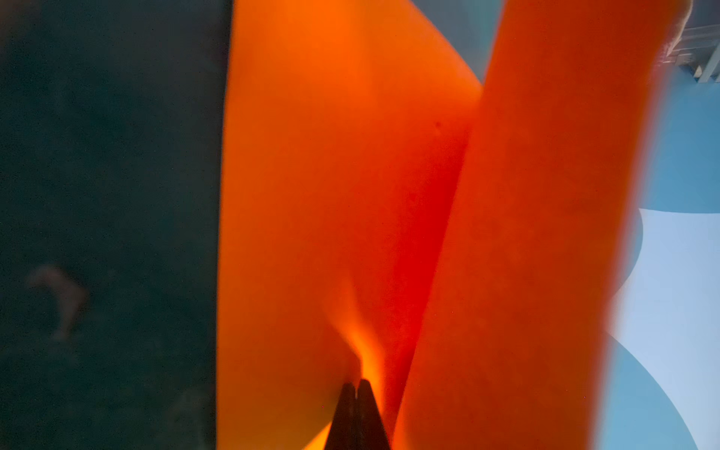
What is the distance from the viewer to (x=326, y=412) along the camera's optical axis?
80 mm

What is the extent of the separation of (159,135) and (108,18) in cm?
1.3

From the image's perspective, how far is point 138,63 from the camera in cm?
3.5

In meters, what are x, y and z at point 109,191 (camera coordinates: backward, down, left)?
(-0.036, -0.007, 0.036)

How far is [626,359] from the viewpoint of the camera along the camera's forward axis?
0.460m

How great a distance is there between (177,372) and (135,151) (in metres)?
0.039

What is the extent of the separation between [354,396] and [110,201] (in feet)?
0.257

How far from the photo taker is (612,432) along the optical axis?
45.8 centimetres

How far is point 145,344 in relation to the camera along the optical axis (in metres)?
0.044

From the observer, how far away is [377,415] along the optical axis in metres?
0.074

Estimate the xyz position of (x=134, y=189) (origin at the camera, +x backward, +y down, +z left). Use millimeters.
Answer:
(-38, -7, 34)

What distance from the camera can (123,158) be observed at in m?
0.036

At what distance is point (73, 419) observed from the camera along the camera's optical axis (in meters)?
0.041

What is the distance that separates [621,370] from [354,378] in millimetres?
644
